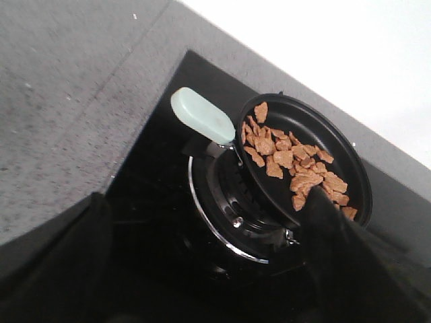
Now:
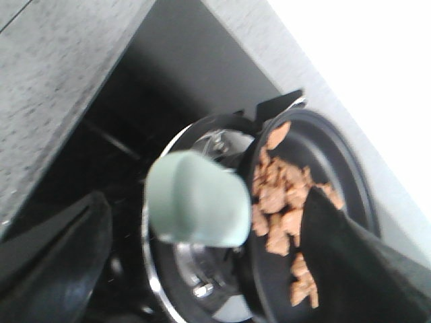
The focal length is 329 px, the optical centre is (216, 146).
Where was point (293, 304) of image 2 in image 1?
[295, 208]
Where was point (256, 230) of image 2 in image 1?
[255, 161]
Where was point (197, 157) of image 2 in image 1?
[190, 89]
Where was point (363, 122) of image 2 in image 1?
[371, 125]
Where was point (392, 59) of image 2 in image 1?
[364, 67]
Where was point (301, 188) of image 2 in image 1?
[285, 139]
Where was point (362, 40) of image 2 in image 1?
[335, 60]
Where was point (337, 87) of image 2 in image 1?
[335, 102]
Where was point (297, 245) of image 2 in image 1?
[291, 174]
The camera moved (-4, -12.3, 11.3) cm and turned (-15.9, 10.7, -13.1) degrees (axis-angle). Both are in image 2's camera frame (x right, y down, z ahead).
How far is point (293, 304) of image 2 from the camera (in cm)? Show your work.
In image 1: (295, 208)
Lens distortion: small
Without the rotation = (295, 208) rotated by (15.9, -10.7, 13.1) degrees = (226, 125)
Shift in y = 125 - 304 = -179 px
Pixels from centre = 125 - 146 = -21 px
Depth = (focal length * move down - pixels from centre * move ahead) / shift = (329 * (-12.3) - (-21) * 11.3) / (-179) = (-4046.7 - (-237.3)) / (-179) = -3809.4 / (-179) = 21.3 cm
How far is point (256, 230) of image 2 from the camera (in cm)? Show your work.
In image 1: (255, 161)
Lens distortion: small
Without the rotation = (255, 161) rotated by (15.9, -10.7, 13.1) degrees = (200, 71)
Shift in y = 71 - 230 = -159 px
Pixels from centre = 71 - 146 = -75 px
Depth = (focal length * move down - pixels from centre * move ahead) / shift = (329 * (-12.3) - (-75) * 11.3) / (-159) = (-4046.7 - (-847.5)) / (-159) = -3199.2 / (-159) = 20.1 cm
